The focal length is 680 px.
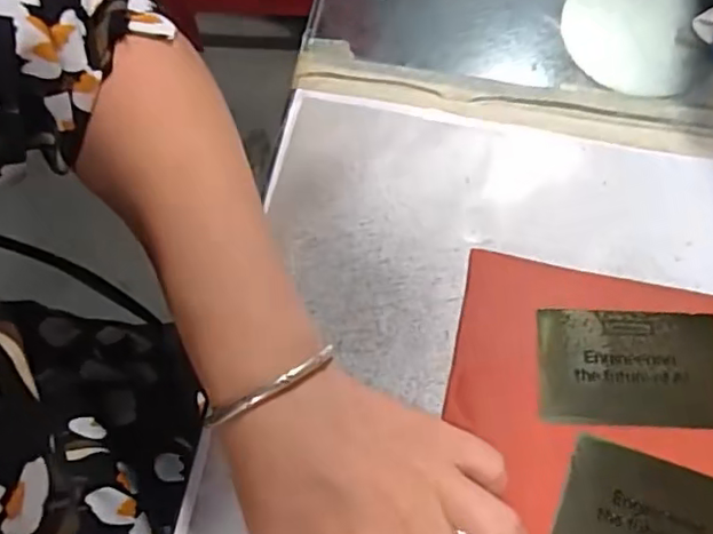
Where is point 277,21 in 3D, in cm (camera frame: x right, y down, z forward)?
(-14.7, -46.1, 127.7)

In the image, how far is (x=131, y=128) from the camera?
0.963 feet

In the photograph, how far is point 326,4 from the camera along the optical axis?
15.26 inches

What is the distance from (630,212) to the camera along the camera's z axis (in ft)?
1.086

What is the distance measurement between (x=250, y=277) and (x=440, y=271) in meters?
0.094

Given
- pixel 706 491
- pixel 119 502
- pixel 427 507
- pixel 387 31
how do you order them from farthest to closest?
pixel 387 31, pixel 119 502, pixel 706 491, pixel 427 507

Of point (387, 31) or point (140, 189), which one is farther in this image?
point (387, 31)

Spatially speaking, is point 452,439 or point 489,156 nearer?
point 452,439

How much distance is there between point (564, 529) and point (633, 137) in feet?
0.655

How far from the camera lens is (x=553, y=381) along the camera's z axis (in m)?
0.302

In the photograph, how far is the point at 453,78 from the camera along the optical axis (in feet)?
1.203

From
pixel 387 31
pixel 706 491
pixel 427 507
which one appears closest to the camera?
pixel 427 507

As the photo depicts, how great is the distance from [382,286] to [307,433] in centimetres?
9.7

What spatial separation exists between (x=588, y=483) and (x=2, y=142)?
0.271 m

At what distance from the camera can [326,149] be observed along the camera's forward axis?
0.354 meters

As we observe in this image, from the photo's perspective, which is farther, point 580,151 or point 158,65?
point 580,151

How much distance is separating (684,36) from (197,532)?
14.54 inches

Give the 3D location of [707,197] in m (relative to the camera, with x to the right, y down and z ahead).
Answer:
(0.178, -0.035, 0.332)

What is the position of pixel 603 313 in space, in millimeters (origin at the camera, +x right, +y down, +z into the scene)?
(116, 22, 309)

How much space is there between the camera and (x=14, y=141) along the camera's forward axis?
0.263m

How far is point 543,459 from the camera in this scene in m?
0.291

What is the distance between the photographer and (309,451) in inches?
9.89

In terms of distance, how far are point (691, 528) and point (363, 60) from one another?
283 mm
